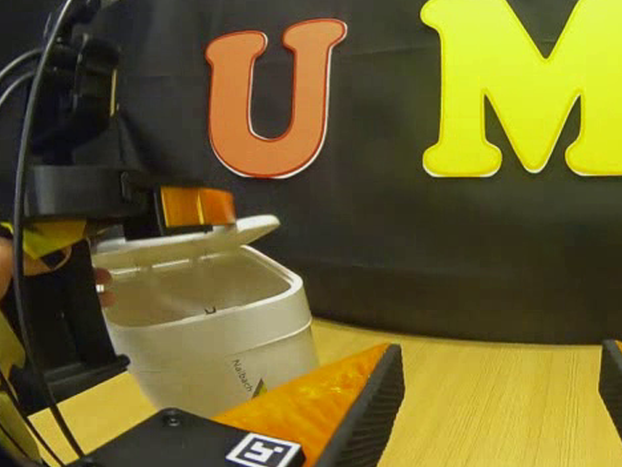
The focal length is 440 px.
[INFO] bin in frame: YES
